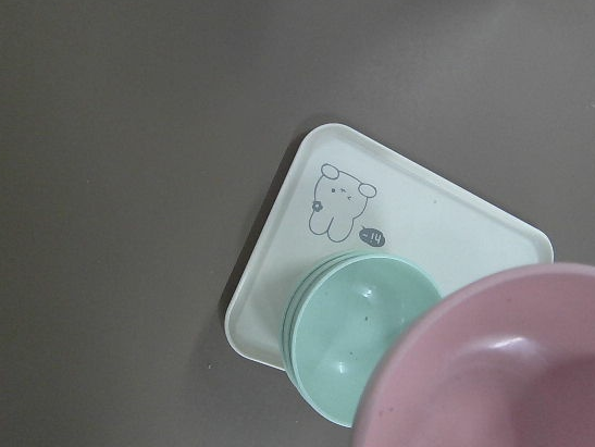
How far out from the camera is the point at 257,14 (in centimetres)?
42.5

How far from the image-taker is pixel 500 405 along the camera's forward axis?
209 mm

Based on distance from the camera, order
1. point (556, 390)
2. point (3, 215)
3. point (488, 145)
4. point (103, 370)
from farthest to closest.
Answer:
1. point (488, 145)
2. point (103, 370)
3. point (3, 215)
4. point (556, 390)

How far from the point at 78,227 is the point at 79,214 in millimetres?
10

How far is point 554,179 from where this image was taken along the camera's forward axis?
53.7cm

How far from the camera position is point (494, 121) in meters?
0.51

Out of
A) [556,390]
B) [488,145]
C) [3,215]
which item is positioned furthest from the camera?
[488,145]

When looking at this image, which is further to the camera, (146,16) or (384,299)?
(384,299)

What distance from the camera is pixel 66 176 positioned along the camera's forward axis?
394 millimetres

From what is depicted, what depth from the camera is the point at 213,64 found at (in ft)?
1.37

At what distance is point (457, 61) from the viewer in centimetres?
48.8

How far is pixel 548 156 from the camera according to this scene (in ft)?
1.75

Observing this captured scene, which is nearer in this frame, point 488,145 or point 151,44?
point 151,44

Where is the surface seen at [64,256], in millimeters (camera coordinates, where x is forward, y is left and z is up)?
(399, 180, -25)

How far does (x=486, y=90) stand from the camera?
50.1cm

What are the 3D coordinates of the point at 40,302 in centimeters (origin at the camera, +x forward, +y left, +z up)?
(39.6, 19.7, -6.1)

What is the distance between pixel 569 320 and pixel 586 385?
0.03m

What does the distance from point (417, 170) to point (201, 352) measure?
0.26 m

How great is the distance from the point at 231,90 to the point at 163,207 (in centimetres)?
11.2

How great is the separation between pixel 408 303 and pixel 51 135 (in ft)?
1.03

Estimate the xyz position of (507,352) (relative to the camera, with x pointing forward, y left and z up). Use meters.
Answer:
(0.206, -0.086, -0.053)

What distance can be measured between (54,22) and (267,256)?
0.25 metres

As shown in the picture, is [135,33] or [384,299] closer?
[135,33]
